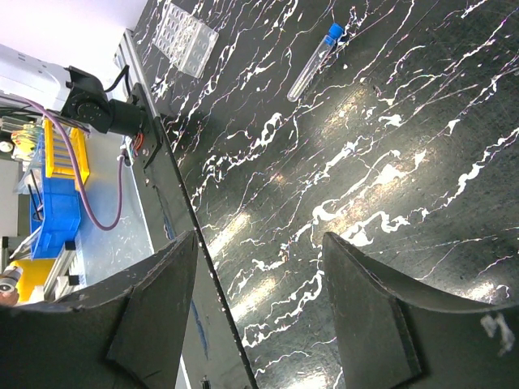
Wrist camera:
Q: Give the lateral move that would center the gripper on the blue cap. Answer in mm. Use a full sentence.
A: The arm's lateral step to align the jaws with the blue cap is 77 mm right.
